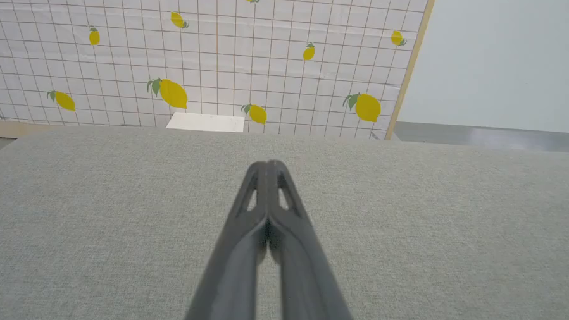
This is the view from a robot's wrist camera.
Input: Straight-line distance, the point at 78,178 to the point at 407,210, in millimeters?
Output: around 350 mm
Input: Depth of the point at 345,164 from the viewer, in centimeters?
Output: around 39.4 cm
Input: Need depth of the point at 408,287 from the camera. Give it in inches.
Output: around 9.9 in
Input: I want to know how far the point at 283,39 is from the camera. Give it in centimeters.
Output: around 82.7 cm
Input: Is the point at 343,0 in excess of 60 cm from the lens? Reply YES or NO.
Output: YES
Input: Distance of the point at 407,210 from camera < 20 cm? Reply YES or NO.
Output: NO
